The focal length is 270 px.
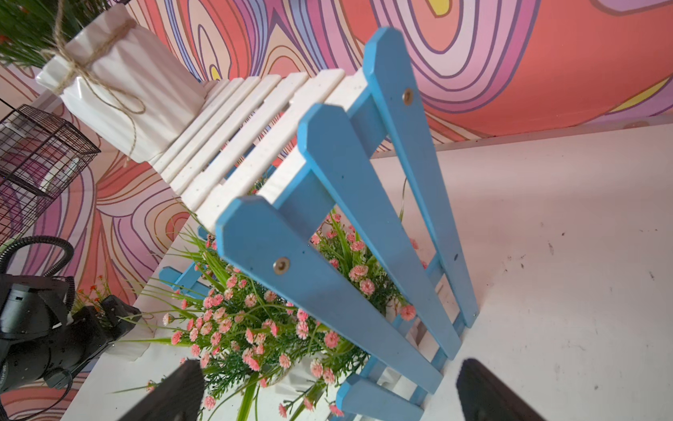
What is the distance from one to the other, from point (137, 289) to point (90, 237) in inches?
6.66

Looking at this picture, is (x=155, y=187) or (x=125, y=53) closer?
(x=125, y=53)

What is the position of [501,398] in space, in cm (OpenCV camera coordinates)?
(4.5, 4.8, 7.2)

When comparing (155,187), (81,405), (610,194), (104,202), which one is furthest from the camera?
(155,187)

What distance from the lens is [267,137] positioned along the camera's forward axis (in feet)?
0.489

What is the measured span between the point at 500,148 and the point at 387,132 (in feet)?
1.206

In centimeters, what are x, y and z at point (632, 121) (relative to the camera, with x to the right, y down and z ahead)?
(37.0, -10.2, 34.6)

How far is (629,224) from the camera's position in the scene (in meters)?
0.281

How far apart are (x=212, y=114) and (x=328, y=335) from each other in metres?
0.193

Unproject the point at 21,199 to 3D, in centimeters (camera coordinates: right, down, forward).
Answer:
(-64.2, -2.0, 53.7)

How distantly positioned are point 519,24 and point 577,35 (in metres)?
0.064

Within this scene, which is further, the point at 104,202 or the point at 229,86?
the point at 104,202

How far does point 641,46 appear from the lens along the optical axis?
30.9 centimetres

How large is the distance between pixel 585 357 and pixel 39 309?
0.597 metres

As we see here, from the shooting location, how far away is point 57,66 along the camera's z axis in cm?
18.2

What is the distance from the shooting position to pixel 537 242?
312 mm

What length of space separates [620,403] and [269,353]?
0.285m

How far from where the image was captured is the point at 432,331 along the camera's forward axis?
0.732 ft

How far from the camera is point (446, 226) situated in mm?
177

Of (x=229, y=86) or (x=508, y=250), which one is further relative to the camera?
(x=508, y=250)

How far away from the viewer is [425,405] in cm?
27.5

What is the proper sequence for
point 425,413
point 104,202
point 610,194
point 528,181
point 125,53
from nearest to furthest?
point 125,53, point 425,413, point 610,194, point 528,181, point 104,202

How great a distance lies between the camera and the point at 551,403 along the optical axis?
0.764 ft
